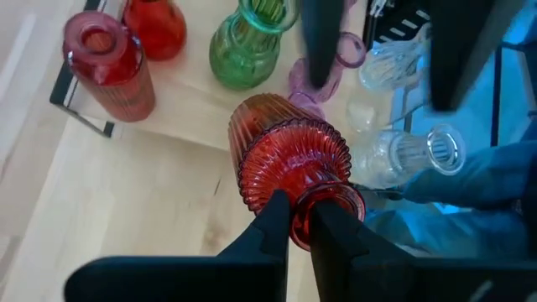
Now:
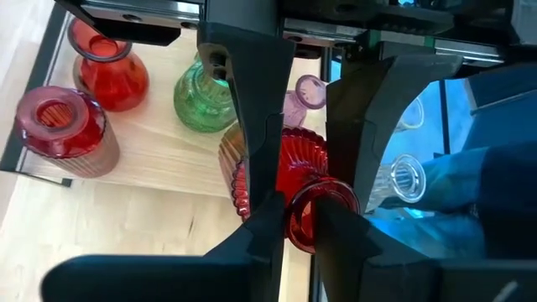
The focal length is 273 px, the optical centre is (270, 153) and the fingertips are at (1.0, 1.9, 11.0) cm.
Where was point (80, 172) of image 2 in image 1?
[118, 112]
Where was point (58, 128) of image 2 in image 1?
[98, 54]
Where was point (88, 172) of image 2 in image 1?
[124, 112]
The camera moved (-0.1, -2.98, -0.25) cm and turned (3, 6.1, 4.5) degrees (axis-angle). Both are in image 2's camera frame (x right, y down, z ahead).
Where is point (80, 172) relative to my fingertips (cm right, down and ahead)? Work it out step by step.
Match in image 1: (118, 112)
Lens distortion: small
With the camera's turn undone = (118, 112) rotated by (-3, -6.1, -4.5) degrees = (76, 138)
Parallax in y = 138 - 172 = -34 px
Pixels from centre = 138 - 153 = -15 px
Depth = (focal length × move down - pixels from centre × move ahead) / parallax = (273 × (-2.98) - (-15) × (-0.25)) / (-34) = (-813.54 - 3.75) / (-34) = -817.29 / (-34) = 24.0 cm
Right of the camera ≈ -16.9 cm
Down from the camera ≈ 1.7 cm
From the fingertips = (right, down, depth) - fingertips = (-16.9, 1.7, 24.0) - (1.0, 1.9, 11.0) = (-17.9, -0.2, 13.0) cm
Between the fingers? no
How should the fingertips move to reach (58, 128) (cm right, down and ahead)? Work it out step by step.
Match in image 1: (98, 54)
Lens distortion: small
With the camera's turn undone = (98, 54) rotated by (-3, -6.1, -4.5) degrees = (50, 79)
Parallax in y = 79 - 128 = -49 px
Pixels from centre = 79 - 153 = -74 px
Depth = (focal length × move down - pixels from centre × move ahead) / parallax = (273 × (-2.98) - (-74) × (-0.25)) / (-49) = (-813.54 - 18.5) / (-49) = -832.04 / (-49) = 17.0 cm
Right of the camera ≈ -13.5 cm
Down from the camera ≈ -1.6 cm
From the fingertips = (right, down, depth) - fingertips = (-13.5, -1.6, 17.0) - (1.0, 1.9, 11.0) = (-14.5, -3.5, 6.0) cm
Between the fingers? no
